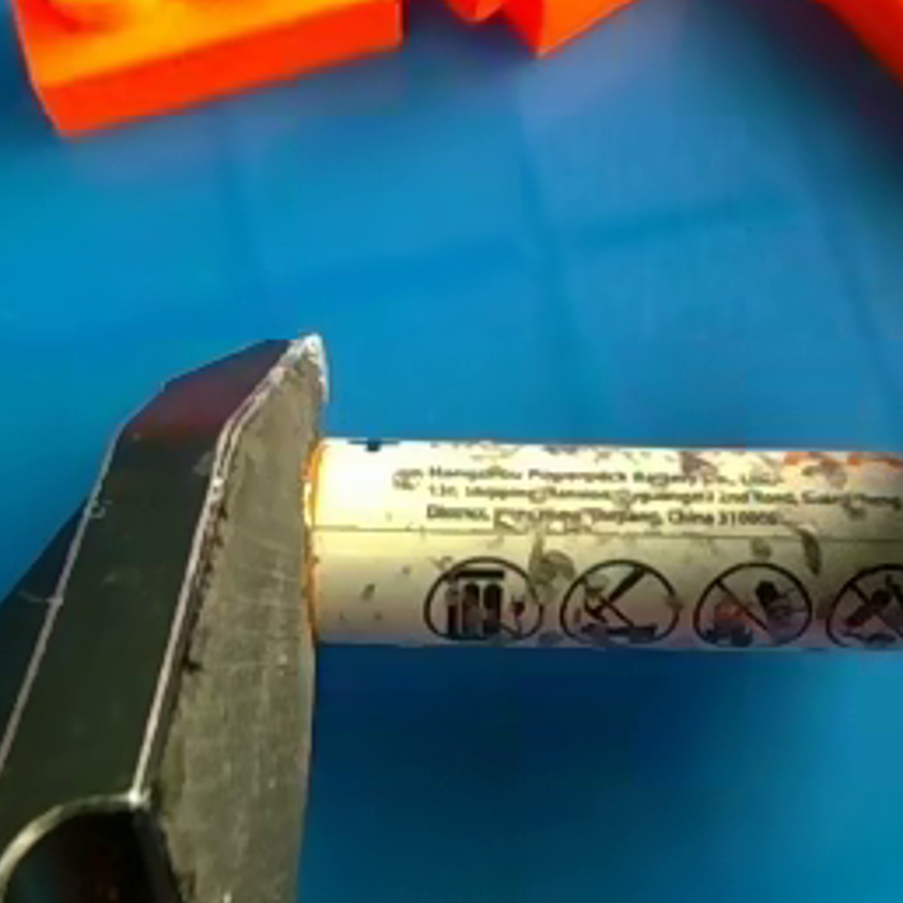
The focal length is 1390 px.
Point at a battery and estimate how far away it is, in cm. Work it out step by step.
Location: (656, 554)
Opposite edges: (654, 650), (658, 451)
Size in pixels = √((658 − 654)² + (650 − 451)²) = 199 px
Real size ≈ 1.3 cm
Distance = focal length × real size / size in pixels = 1390 × 1.3 / 199 = 9.1 cm
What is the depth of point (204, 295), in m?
0.108
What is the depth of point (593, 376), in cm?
10.7
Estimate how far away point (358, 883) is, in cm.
9.2
